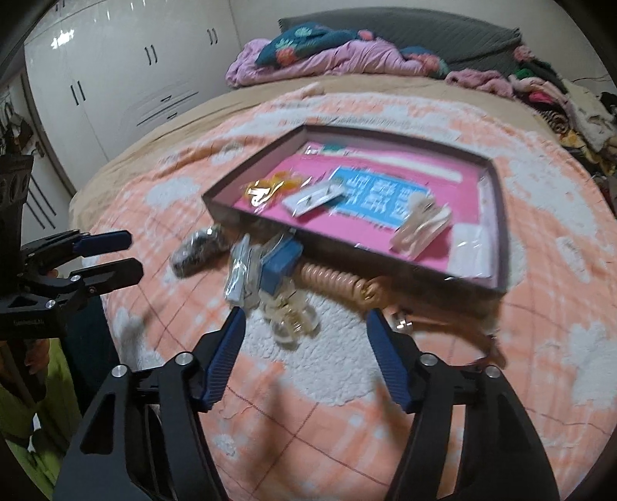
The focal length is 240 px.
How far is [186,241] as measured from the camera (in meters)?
0.231

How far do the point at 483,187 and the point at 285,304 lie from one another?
28.9 centimetres

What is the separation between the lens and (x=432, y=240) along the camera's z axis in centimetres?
18.5

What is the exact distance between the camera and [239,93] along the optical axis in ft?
3.837

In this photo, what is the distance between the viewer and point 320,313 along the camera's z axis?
0.184 meters

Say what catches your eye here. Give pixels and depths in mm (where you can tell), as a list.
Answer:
- blue packet (280, 266): 169 mm
- peach coiled tie (336, 279)
- shallow dark box (220, 210): 238 mm
- clear hair clip (422, 227)

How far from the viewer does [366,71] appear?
107.0 centimetres

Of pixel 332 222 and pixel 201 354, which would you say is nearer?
pixel 201 354

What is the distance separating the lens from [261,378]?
152 millimetres

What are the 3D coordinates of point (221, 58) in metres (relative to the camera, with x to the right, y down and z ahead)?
(-0.966, -2.214, 1.859)

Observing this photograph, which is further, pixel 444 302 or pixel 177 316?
pixel 177 316

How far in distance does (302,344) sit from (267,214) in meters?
0.154

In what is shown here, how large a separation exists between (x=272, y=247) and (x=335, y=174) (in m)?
0.159

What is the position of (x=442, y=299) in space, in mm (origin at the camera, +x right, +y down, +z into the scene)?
(101, 34, 153)

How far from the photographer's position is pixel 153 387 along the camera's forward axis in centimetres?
6.2

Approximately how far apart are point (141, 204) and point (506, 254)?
525 millimetres

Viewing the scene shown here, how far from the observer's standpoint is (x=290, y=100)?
2.112 feet

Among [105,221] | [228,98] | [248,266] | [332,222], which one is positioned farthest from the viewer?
[228,98]
